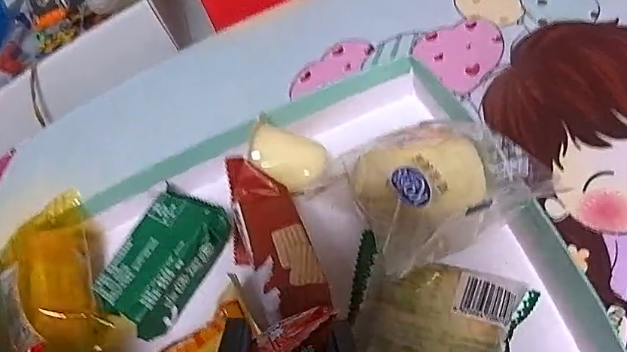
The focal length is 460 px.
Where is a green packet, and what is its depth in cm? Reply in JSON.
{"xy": [179, 238], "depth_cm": 23.2}
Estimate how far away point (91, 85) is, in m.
0.419
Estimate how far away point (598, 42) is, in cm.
22.4
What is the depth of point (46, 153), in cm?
37.0
